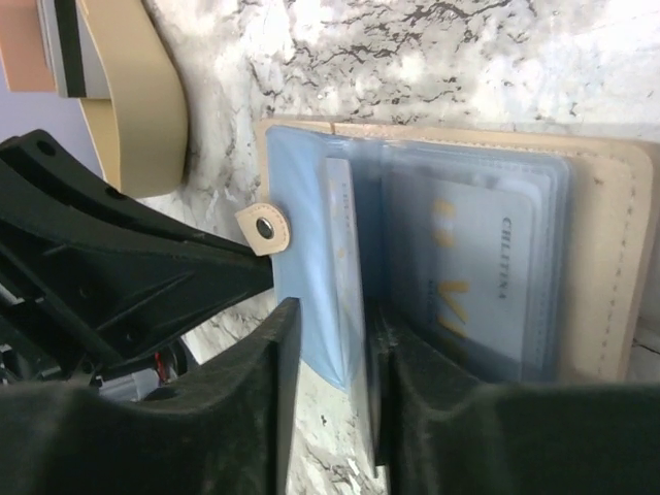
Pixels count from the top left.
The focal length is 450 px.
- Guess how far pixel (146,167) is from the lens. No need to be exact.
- 28 cm
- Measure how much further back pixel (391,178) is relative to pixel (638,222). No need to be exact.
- 5 cm
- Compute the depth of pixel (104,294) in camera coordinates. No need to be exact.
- 20 cm
